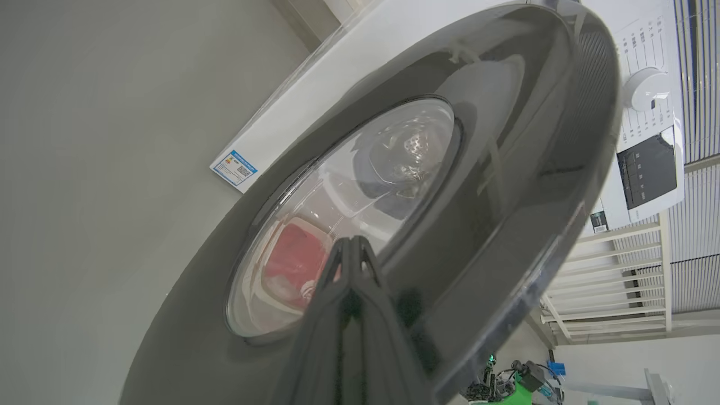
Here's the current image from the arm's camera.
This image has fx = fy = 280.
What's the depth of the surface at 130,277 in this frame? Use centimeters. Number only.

46.1

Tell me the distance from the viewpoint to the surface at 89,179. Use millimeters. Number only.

458

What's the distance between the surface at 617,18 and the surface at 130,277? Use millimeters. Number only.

787

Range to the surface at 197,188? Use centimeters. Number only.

59.7

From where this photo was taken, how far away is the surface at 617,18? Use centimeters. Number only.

29.6

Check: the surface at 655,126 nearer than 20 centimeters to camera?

no

